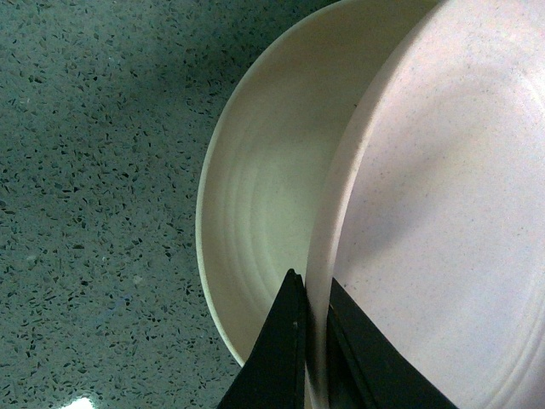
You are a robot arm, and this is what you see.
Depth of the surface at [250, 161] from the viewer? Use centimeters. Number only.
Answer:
16.2
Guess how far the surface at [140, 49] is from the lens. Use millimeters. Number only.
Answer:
158
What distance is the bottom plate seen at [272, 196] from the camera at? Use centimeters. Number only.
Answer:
17.4
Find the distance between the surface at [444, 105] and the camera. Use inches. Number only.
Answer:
4.7
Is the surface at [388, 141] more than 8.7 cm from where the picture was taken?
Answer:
Yep.
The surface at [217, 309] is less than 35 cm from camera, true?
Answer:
Yep.
